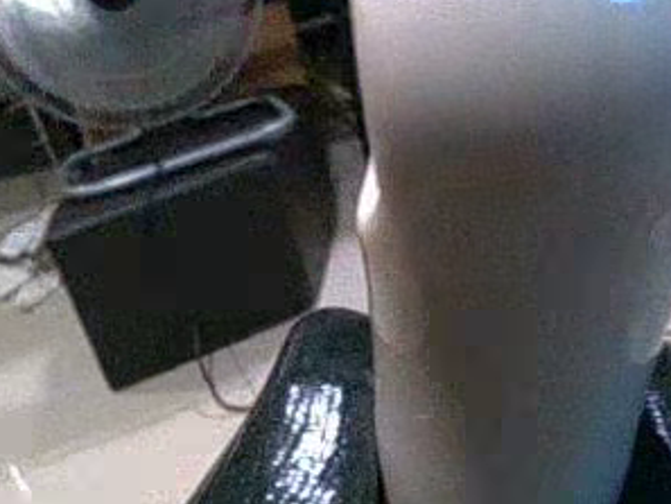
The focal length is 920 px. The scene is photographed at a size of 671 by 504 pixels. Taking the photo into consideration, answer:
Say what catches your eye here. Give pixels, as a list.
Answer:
- white broom handle (550,186)

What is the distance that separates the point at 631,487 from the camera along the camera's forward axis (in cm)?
6.6

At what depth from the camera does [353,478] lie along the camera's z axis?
0.063 metres

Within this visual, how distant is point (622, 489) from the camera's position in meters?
0.065

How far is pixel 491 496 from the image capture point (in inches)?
2.32

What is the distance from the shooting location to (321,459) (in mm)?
66
